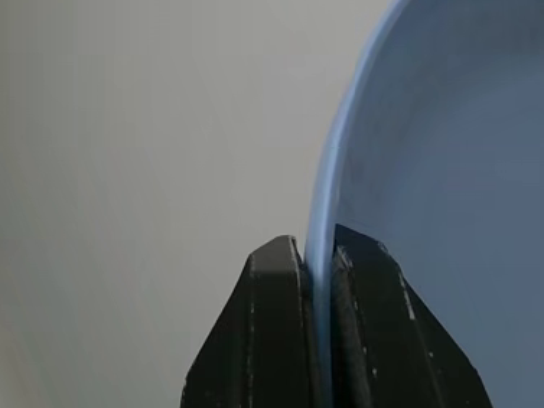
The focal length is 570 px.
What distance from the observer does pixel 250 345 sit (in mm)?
66

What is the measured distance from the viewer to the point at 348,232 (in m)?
0.085

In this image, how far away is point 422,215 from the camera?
12.1 centimetres

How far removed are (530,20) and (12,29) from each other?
862 millimetres

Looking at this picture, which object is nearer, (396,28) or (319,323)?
(319,323)

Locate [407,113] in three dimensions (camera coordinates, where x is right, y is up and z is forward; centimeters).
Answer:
(2.8, 1.9, 12.0)

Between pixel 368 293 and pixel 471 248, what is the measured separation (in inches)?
2.36

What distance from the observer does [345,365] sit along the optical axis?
0.071 meters

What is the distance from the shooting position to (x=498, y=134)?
13.4 cm

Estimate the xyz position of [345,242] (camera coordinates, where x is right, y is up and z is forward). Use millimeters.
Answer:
(11, -6, 82)

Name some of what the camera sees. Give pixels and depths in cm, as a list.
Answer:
- blue plate (521,231): 13.2 cm

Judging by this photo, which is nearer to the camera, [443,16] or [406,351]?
[406,351]

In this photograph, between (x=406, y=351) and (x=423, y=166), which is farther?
(x=423, y=166)

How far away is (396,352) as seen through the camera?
6.7 centimetres

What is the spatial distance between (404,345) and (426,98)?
7.0 cm

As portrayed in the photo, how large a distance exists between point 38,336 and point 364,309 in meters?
0.887

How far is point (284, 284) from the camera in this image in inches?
2.91

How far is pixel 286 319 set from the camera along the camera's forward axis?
0.226 feet
